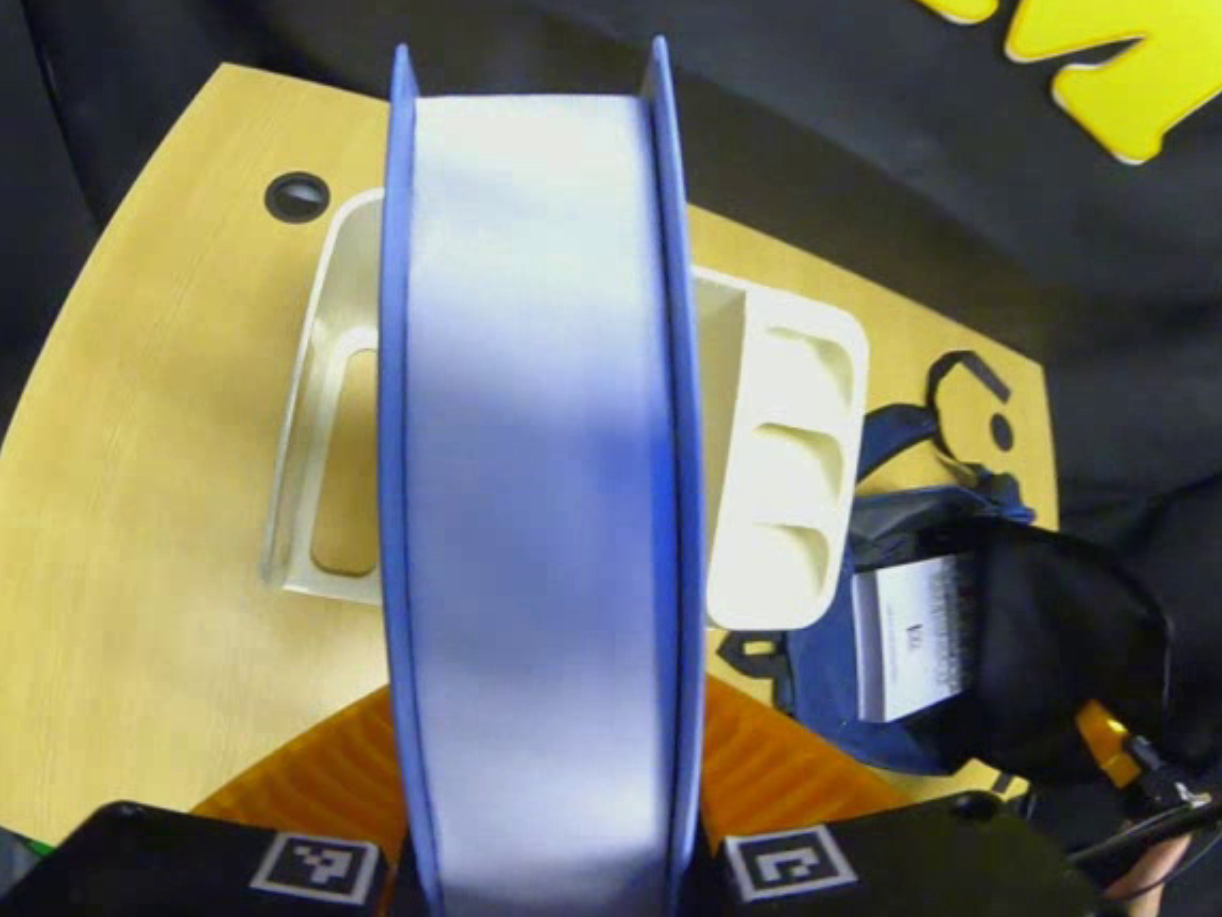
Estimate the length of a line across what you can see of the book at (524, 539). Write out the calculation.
Actual size ≈ 4.4 cm
Edge pixels: (382, 544), (702, 533)
Size in the image = √((702 - 382)² + (544 - 533)²) = 320 px
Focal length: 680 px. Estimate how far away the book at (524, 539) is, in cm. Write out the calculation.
Depth = focal length · actual size / size in the image = 680 · 4.4 / 320 = 9.4 cm
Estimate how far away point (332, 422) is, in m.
0.46
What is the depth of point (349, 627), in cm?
42.3
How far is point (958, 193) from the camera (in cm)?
52.1
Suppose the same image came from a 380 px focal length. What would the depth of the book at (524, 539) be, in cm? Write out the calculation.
Depth = focal length · actual size / size in the image = 380 · 4.4 / 320 = 5.2 cm
